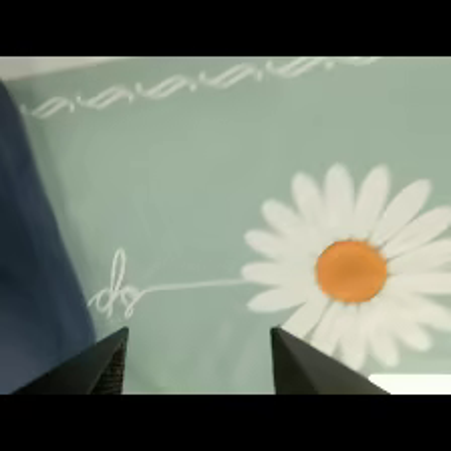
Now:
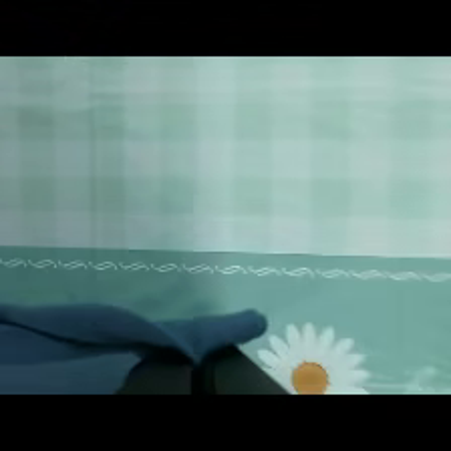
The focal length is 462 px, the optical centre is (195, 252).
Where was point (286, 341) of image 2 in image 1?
[297, 209]
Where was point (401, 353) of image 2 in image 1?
out of view
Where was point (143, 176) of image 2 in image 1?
out of view
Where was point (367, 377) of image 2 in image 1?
out of view
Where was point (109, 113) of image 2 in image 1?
out of view
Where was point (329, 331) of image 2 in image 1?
[379, 176]
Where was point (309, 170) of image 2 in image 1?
out of view
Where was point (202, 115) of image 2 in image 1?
out of view
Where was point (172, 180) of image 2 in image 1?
out of view
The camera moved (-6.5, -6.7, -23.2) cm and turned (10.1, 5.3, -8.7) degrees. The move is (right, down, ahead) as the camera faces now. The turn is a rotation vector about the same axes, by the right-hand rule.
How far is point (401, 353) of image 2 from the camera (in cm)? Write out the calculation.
In image 1: out of view, so can't triangulate
Estimated depth ≈ 48.0 cm
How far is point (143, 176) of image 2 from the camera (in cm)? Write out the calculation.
In image 1: out of view, so can't triangulate
Estimated depth ≈ 50.4 cm
